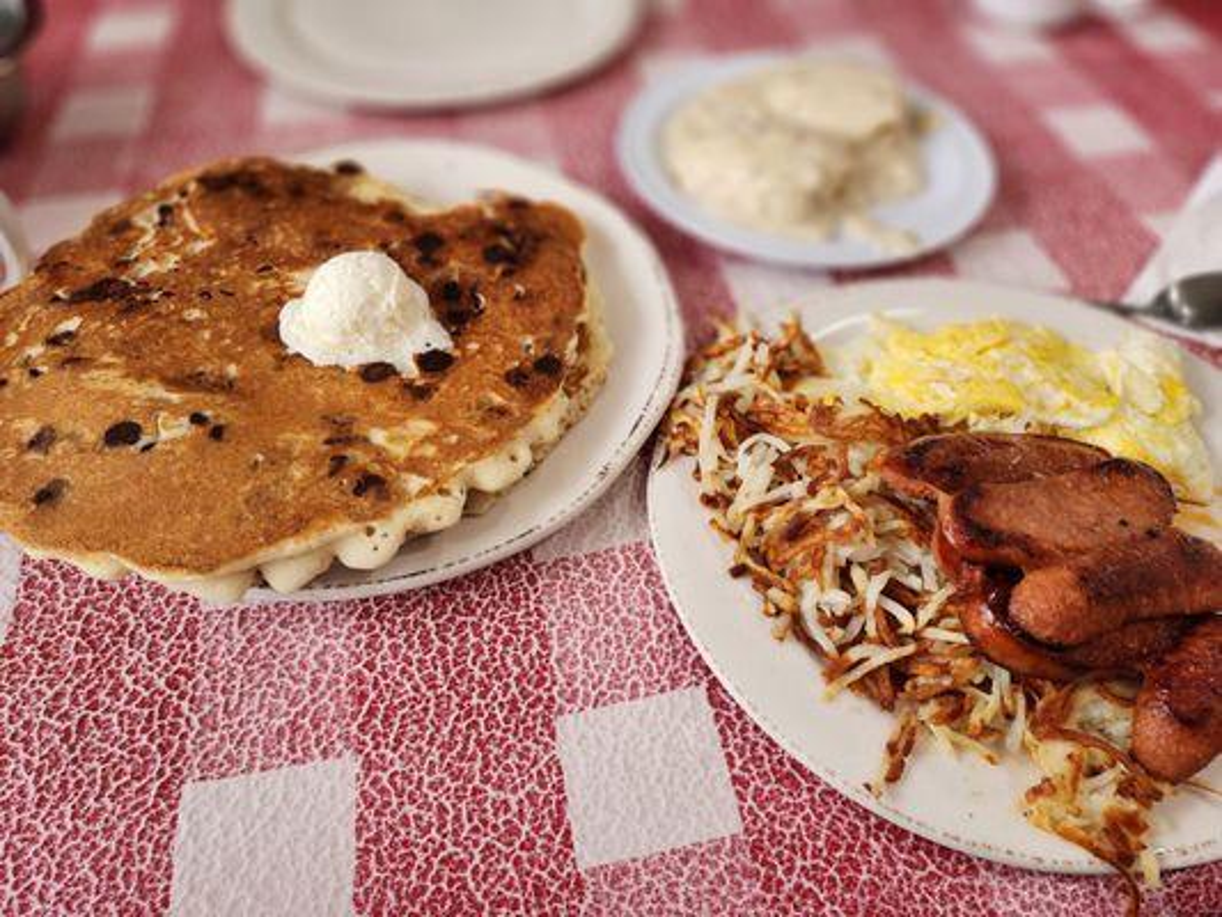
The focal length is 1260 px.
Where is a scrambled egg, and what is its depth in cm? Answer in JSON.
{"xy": [1044, 388], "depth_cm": 50.0}
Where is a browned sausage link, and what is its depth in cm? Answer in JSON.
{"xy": [1058, 514], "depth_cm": 43.2}
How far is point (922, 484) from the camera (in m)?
0.45
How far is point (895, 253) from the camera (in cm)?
59.5
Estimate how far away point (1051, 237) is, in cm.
64.2
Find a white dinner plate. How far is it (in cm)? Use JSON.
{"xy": [856, 720], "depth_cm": 42.2}
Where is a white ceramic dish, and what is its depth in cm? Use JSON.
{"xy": [615, 402], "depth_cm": 50.6}
